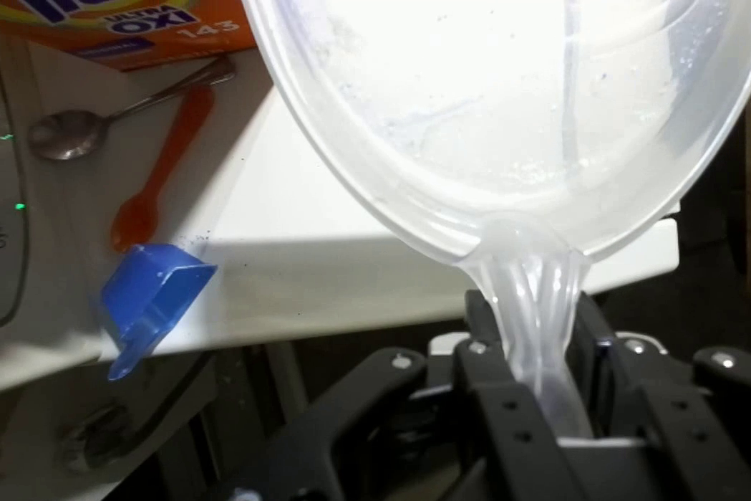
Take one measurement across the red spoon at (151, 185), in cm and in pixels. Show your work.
True size ~ 15.8 cm
Endpoints: (121, 252), (198, 86)
Size in the image = sqrt((198 - 121)**2 + (252 - 86)**2) = 183 px
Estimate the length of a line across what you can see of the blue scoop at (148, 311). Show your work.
True size ~ 7.1 cm
Endpoints: (107, 280), (171, 329)
Size in the image = sqrt((171 - 107)**2 + (329 - 280)**2) = 81 px
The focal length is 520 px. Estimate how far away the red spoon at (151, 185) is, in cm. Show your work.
Depth = focal length * true size / size in the image = 520 * 15.8 / 183 = 44.9 cm
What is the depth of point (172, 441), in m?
1.27
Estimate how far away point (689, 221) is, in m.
1.33
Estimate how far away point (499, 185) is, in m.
0.21
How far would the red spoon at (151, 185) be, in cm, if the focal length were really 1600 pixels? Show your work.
Depth = focal length * true size / size in the image = 1600 * 15.8 / 183 = 138.1 cm
